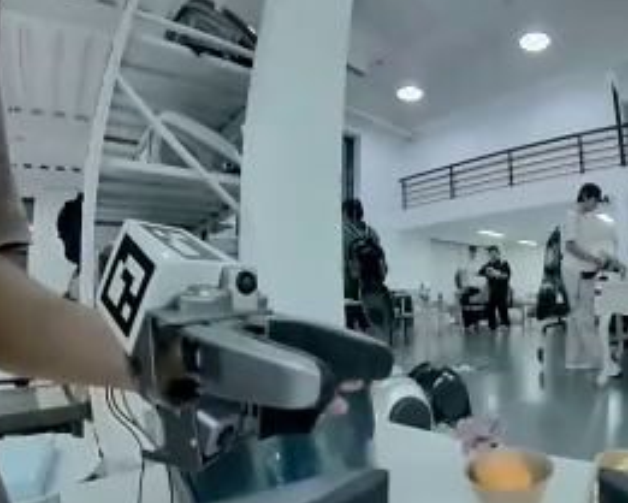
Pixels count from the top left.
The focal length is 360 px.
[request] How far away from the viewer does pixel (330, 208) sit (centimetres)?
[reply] 120.3 centimetres.
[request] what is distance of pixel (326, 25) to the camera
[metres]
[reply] 1.254 metres.
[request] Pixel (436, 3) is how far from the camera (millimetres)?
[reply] 5204 millimetres.
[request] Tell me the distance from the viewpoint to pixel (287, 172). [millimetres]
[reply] 1155 millimetres.
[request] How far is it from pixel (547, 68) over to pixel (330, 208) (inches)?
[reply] 275.7 inches.
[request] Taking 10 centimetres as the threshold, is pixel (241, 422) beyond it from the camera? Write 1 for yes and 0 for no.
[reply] 1
